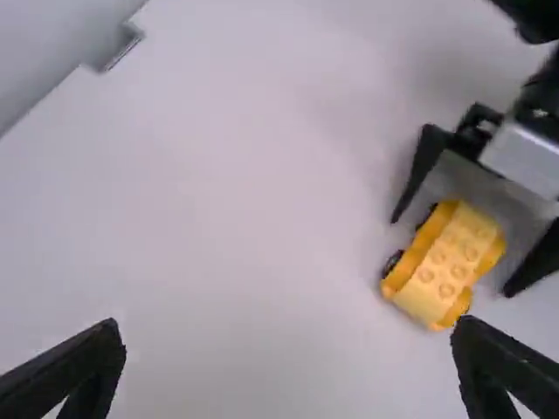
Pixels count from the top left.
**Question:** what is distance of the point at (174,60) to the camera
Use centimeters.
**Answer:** That's 34.4 cm.

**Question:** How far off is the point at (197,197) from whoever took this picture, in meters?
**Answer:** Somewhere near 0.299 m.

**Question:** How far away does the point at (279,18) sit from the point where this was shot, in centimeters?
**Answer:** I'd say 35.4 cm.

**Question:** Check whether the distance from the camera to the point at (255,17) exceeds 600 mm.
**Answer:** no

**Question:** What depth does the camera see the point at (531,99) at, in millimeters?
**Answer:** Looks like 184 mm.

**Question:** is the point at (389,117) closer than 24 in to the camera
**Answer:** yes

